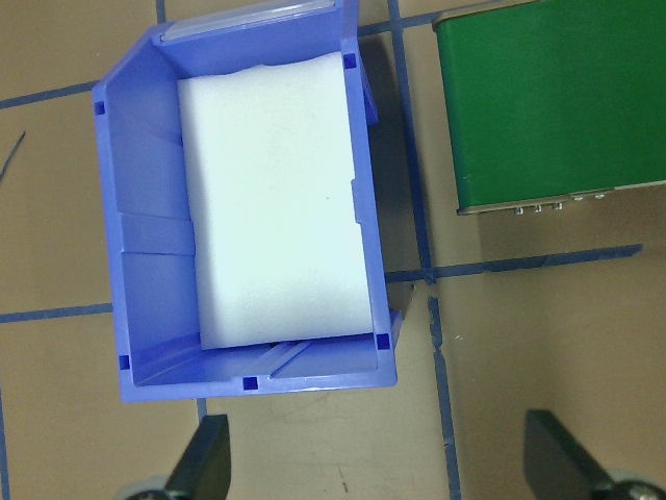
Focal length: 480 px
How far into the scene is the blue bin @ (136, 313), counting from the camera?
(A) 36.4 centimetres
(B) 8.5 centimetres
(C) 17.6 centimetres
(A) 36.4 centimetres
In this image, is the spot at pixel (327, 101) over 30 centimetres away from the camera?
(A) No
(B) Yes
(B) Yes
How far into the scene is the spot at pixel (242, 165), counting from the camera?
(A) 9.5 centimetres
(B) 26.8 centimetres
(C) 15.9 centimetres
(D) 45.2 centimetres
(D) 45.2 centimetres
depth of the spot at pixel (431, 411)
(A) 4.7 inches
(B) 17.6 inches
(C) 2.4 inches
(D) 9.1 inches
(B) 17.6 inches
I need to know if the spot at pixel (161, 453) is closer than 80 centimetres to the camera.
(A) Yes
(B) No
(A) Yes
